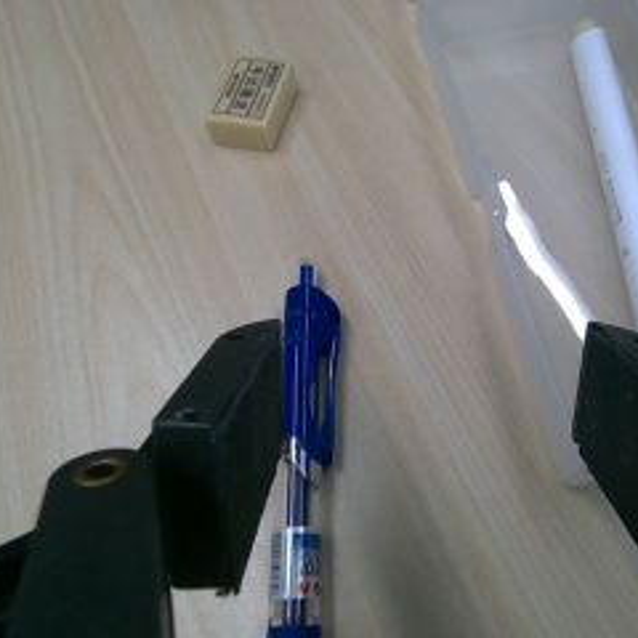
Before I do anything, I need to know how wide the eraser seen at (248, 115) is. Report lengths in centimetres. 2.2
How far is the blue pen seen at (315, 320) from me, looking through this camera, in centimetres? 15.8
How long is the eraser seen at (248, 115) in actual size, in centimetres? 3.4
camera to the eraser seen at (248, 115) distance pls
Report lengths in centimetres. 19.2
